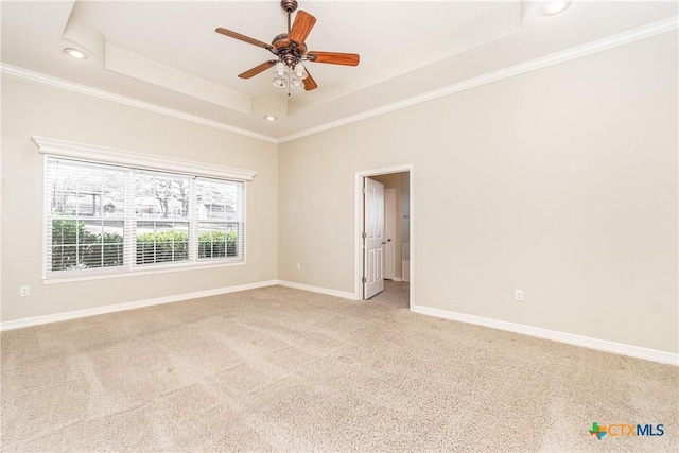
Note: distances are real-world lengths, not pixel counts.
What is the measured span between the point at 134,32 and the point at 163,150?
1.70 metres

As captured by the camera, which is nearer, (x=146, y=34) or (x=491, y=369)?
(x=491, y=369)

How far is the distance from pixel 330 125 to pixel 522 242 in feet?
11.1

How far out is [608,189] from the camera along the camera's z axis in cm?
272

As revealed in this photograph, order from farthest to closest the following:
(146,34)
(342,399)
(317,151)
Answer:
(317,151) → (146,34) → (342,399)

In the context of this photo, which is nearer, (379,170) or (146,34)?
(146,34)

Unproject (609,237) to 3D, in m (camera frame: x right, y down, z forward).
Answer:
(2.52, 0.10, 2.71)

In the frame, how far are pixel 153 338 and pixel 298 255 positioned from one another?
9.26ft

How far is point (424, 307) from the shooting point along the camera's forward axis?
12.8 ft

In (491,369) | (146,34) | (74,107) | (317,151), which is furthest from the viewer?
(317,151)

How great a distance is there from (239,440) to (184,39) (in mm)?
3730

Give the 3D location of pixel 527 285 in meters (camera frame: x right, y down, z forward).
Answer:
(2.03, 0.64, 3.14)

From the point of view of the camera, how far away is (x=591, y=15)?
2.44 metres

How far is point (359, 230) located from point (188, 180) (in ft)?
9.51

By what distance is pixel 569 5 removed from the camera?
2328 millimetres

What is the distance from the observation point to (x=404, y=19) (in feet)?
9.32

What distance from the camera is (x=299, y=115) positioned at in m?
4.59

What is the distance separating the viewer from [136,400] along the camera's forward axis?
1.95 meters

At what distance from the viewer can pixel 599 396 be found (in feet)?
6.59

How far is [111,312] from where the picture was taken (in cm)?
389

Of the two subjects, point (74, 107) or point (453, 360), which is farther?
point (74, 107)

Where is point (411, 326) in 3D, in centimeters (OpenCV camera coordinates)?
(84, 118, 342)

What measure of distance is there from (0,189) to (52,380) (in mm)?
2425
